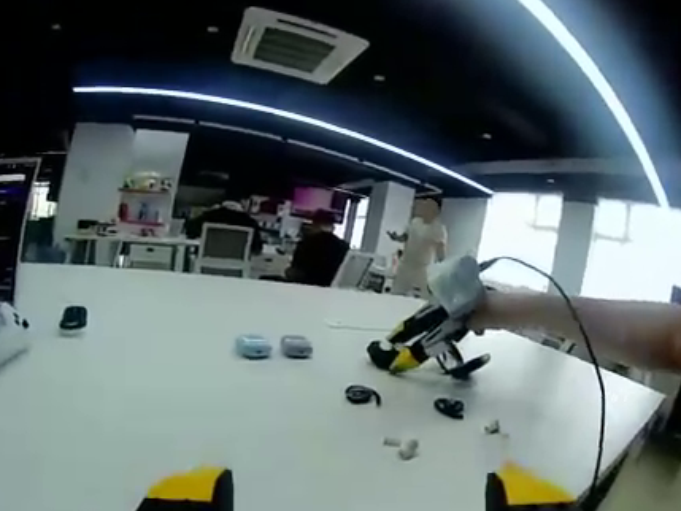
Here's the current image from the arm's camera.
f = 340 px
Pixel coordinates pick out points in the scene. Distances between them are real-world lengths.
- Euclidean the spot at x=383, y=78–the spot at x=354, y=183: 3.8 m.
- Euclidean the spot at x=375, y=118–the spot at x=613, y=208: 3.6 m.
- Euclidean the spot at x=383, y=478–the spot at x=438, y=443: 0.1 m.
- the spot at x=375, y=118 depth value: 4.0 m.
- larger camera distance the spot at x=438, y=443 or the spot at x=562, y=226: The spot at x=562, y=226.
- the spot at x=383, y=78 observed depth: 3.0 m.
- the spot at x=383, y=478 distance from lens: 0.2 m.
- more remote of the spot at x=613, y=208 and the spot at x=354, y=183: The spot at x=354, y=183.
